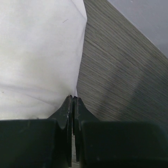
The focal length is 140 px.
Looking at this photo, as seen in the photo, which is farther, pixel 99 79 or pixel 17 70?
pixel 99 79

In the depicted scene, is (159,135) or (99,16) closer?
(159,135)

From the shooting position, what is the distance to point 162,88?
230mm

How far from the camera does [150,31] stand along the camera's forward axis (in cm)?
19.4

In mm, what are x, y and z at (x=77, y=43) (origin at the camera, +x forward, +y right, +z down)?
(162, -8, -48)

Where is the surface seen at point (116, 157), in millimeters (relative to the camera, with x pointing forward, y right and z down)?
(29, 7, 16)

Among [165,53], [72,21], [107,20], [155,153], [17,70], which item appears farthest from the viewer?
[165,53]

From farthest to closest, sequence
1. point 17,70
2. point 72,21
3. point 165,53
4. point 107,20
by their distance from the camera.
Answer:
point 165,53 > point 107,20 > point 72,21 > point 17,70

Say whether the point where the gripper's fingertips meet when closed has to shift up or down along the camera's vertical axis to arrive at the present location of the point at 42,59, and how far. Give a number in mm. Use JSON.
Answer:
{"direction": "up", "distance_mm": 45}

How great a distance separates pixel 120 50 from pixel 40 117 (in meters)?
0.134

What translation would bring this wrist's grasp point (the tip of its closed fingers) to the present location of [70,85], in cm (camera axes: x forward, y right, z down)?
(1.3, -0.6, -1.6)

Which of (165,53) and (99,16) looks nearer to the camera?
(99,16)

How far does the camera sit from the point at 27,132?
3.2 cm

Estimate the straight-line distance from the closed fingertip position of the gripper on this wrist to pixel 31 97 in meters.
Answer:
0.046

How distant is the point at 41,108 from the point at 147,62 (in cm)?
16.7

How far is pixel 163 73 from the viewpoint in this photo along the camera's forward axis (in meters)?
0.228

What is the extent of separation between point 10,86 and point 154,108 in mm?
211

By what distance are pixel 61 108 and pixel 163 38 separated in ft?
0.583

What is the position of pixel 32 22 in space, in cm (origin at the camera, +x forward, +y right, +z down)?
(13.7, -5.3, -6.3)

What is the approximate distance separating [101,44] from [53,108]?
99 millimetres

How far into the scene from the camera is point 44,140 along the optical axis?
0.104 ft

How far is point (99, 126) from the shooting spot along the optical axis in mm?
34

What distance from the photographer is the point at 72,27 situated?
0.157m

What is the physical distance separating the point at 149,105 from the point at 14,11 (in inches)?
8.63

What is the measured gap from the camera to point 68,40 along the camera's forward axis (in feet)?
0.516

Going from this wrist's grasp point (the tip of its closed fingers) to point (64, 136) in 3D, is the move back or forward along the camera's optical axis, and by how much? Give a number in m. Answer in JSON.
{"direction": "back", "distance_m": 0.103}

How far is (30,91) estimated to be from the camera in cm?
14.5
